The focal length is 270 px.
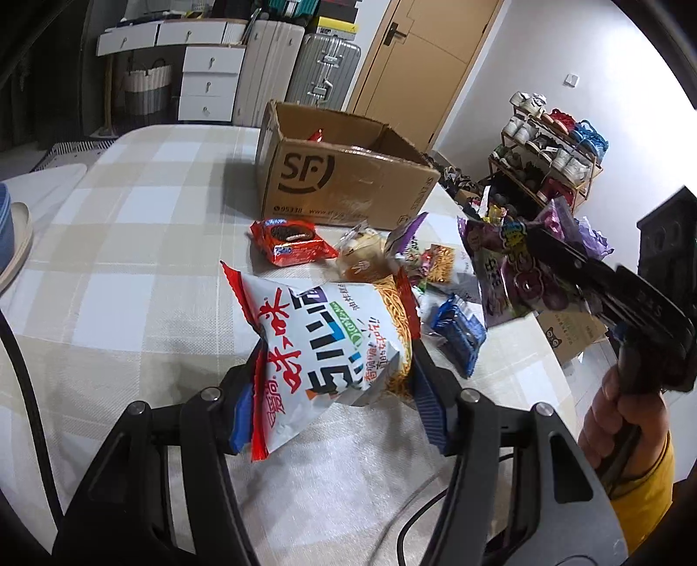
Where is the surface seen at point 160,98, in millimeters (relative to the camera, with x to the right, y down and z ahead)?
(-1300, -1251, 1244)

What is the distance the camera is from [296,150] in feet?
0.890

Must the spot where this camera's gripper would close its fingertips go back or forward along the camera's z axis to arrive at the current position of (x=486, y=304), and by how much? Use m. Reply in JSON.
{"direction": "forward", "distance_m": 0.058}

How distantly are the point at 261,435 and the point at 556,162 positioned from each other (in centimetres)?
199.6

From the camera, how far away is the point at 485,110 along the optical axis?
206.9cm

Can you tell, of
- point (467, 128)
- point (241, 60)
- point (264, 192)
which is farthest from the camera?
point (467, 128)

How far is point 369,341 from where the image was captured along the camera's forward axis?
97mm

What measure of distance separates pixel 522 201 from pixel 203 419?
2.205m

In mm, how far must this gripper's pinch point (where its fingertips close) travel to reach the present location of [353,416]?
121

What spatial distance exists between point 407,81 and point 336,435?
282.8 cm

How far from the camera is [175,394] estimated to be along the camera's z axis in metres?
0.171

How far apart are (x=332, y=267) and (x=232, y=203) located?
16.9 centimetres

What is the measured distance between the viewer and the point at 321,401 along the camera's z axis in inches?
3.44

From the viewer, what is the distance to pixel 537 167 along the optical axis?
4.908 feet

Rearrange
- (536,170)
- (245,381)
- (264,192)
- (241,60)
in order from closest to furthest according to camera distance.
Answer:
(245,381) → (264,192) → (241,60) → (536,170)

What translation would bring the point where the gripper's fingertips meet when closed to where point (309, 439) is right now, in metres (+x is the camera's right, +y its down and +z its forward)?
(-0.027, 0.099, 0.056)

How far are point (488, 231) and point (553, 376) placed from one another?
33.7 centimetres

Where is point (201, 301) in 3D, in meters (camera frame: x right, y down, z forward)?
(-0.139, 0.026, 0.235)

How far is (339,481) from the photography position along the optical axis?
16.8 centimetres

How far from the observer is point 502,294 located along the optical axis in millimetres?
176

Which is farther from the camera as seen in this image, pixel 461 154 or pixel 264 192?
pixel 461 154

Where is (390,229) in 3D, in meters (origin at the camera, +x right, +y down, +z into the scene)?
(0.070, -0.068, 0.396)

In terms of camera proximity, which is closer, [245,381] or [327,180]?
[245,381]

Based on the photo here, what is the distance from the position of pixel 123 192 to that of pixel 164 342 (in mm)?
267

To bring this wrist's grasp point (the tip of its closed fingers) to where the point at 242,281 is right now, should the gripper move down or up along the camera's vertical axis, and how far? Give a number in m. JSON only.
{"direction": "up", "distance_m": 0.032}

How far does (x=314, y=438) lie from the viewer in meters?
0.189

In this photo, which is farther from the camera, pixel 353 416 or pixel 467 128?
pixel 467 128
